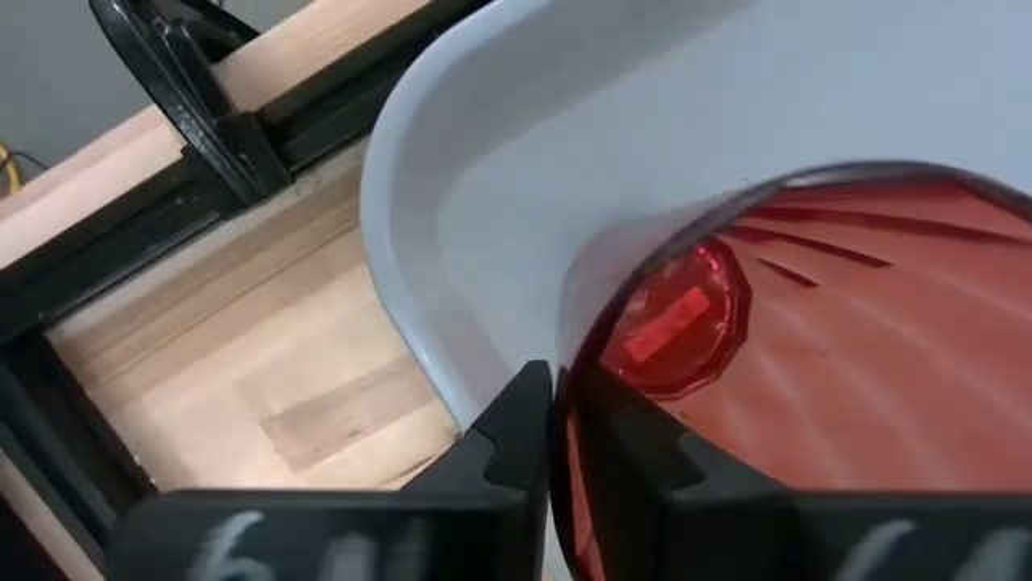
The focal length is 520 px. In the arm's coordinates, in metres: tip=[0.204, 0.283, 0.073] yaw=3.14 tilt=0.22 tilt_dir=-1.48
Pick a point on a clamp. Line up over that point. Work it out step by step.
Clamp: at (192, 97)
Going straight down, the gripper lands at: (553, 319)
Error right in the image ≈ -0.105 m
Error up in the image ≈ 0.071 m
Image right, in the arm's axes = (cos(yaw), sin(yaw)) = (cos(3.14), sin(3.14)) = (-1.000, 0.002)
Image up, in the arm's axes = (-sin(yaw), cos(yaw)) = (-0.002, -1.000)
Move = error right × image right + error up × image up = -0.105 × (-1.000, 0.002) + 0.071 × (-0.002, -1.000) = (0.105, -0.071) m
New position = tip + move = (0.204, 0.283) + (0.105, -0.071) = (0.309, 0.212) m
Distance to move = √(0.105² + (-0.071)²) = 0.127 m
Lined up to begin with (within 0.02 m)? 0.127 ≥ 0.02, so no
